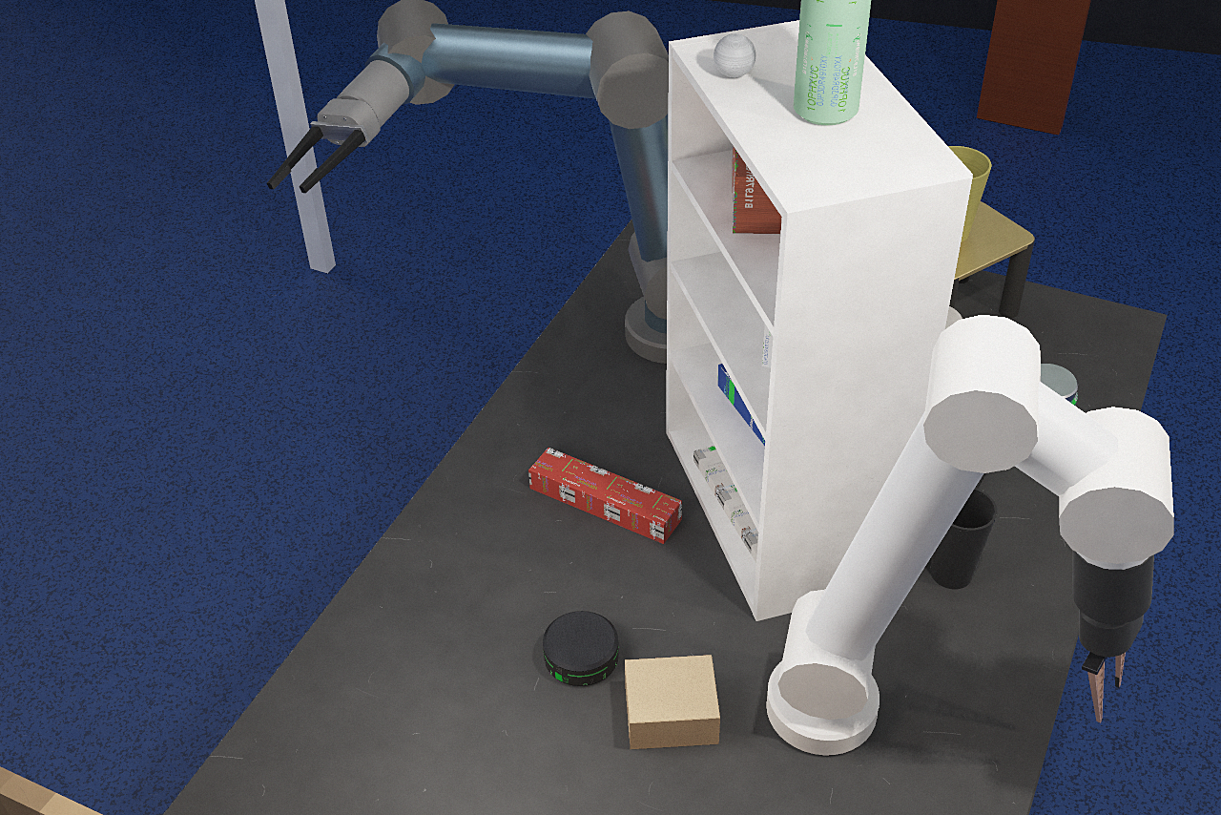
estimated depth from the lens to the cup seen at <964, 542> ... 1.6 meters.
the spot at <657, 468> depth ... 1.8 meters.
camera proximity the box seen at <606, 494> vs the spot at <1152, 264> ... The box seen at <606, 494>.
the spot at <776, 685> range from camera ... 1.5 meters.
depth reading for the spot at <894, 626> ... 1.6 meters.
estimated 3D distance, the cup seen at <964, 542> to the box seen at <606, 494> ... 0.4 meters.
